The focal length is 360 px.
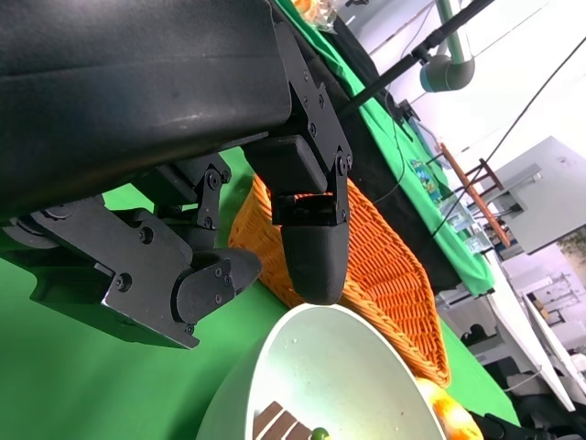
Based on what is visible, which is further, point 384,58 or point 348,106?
point 384,58

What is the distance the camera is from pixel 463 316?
208.2 centimetres

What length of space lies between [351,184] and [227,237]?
0.598 feet

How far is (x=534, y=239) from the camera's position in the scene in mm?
1267

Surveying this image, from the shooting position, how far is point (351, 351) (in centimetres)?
29.4

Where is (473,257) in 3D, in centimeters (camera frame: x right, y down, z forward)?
(48.3, 10.0, 99.1)

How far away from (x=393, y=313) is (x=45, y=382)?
1.232 ft

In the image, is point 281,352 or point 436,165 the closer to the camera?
point 281,352

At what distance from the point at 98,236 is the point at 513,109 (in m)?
2.111

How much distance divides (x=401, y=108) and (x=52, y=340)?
1619 millimetres

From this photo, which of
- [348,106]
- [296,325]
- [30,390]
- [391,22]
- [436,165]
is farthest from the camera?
[391,22]

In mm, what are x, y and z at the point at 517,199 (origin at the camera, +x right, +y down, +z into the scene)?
(866, -85, 1414)

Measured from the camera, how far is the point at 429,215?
3.025 ft

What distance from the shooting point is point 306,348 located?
285 millimetres

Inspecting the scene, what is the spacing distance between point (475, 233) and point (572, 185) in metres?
0.583

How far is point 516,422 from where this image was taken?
2.531ft

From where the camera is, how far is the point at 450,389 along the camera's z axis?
0.581 m

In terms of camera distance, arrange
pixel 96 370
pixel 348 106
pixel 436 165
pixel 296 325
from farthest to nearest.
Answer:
pixel 436 165 → pixel 348 106 → pixel 296 325 → pixel 96 370

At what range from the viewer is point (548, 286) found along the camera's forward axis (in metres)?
7.212

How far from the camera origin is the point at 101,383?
7.85 inches

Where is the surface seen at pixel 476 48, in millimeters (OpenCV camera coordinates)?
(839, -818, 1684)

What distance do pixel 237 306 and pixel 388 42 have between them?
165.9 cm

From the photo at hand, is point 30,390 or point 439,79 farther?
point 439,79
